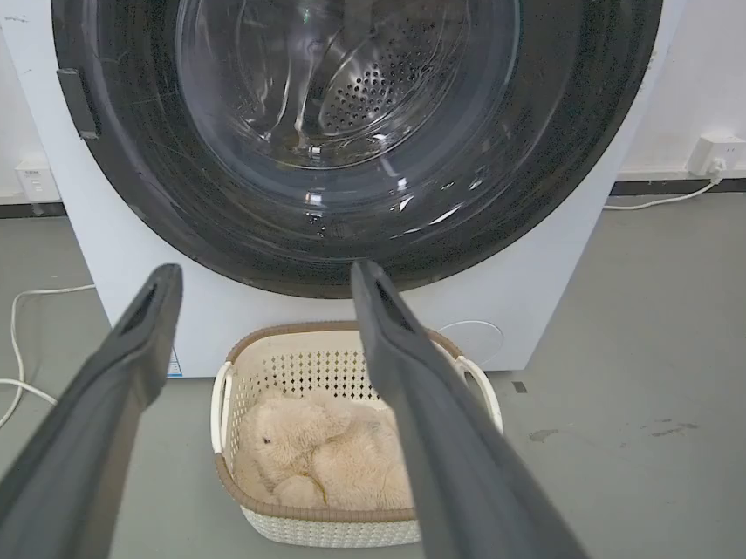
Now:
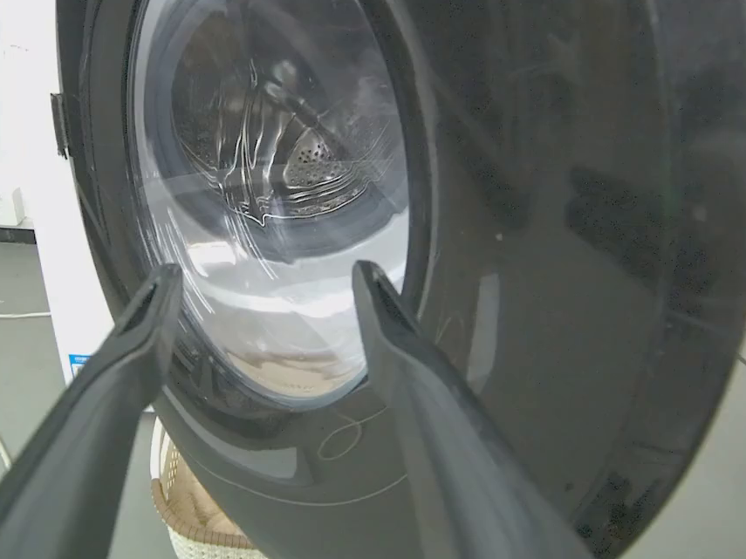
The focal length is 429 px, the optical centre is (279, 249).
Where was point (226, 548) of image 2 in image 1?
[295, 520]
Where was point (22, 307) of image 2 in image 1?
[73, 280]
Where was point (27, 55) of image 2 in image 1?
[25, 26]
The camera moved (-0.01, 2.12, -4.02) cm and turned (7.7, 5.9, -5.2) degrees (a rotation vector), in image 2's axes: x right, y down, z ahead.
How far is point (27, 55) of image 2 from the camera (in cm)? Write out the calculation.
In image 1: (25, 26)
Lens distortion: small
Corrected for the turn = (25, 26) rotated by (-7.7, -5.9, 5.2) degrees = (0, 60)
Shift in x = 0 - 27 = -27 px
Pixels from centre = 0 - 279 = -279 px
Depth = (focal length * move right - pixels from centre * move ahead) / shift = (429 * (-0.01) - (-279) * (-4.02)) / (-27) = (-4.29 - 1121.58) / (-27) = -1125.87 / (-27) = 41.7 cm
